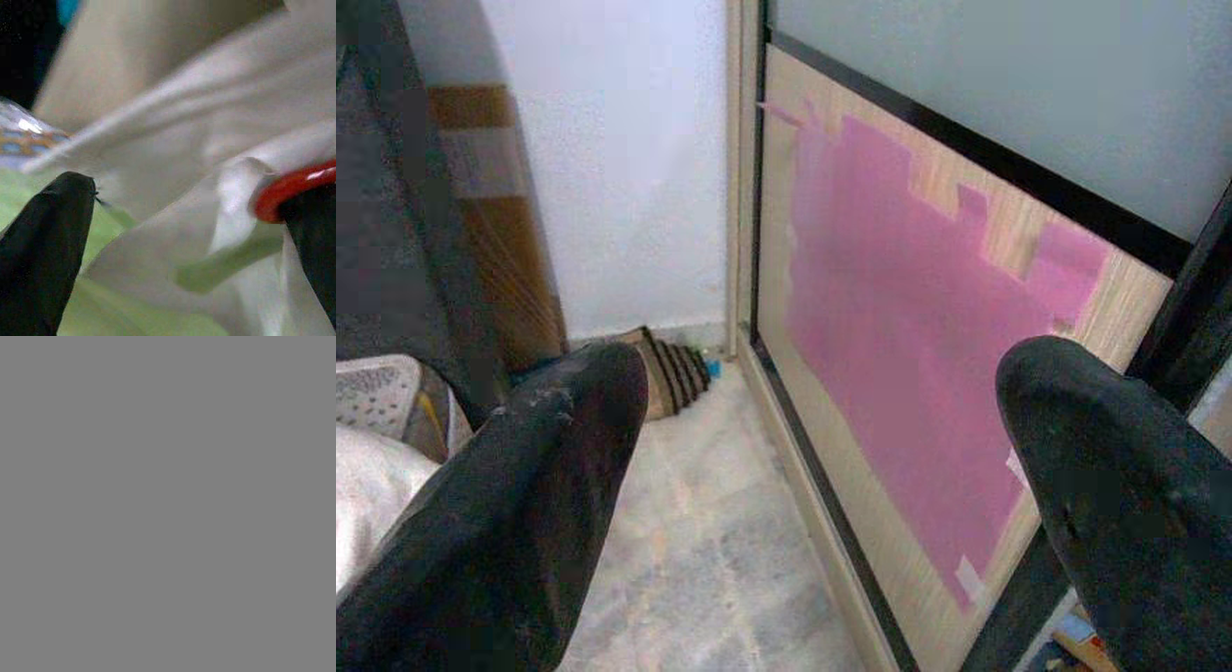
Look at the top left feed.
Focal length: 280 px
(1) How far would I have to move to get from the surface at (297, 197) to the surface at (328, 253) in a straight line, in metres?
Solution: 0.017 m.
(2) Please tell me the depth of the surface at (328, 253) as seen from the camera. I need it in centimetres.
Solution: 7.2 cm.
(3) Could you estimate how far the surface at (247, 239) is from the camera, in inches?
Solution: 3.9 in.
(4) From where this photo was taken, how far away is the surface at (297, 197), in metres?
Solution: 0.083 m.
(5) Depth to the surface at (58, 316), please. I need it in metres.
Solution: 0.068 m.
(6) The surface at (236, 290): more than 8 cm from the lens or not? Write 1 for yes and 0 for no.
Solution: 1
